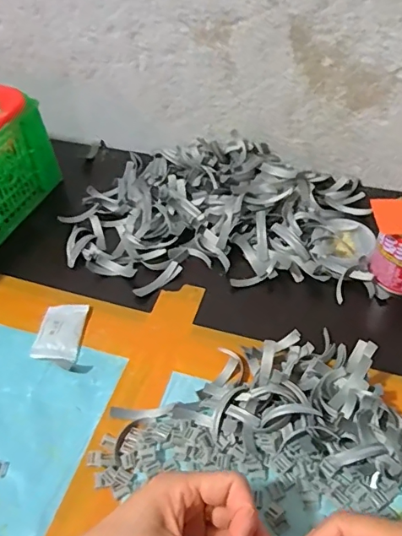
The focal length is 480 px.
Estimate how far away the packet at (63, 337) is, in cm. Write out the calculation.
Endpoints: (87, 304), (64, 369)
Real size ~ 6.3 cm
Size in the image = sqrt((87 - 64)**2 + (369 - 304)**2) = 69 px
Depth = focal length * real size / size in the image = 480 * 6.3 / 69 = 43.8 cm
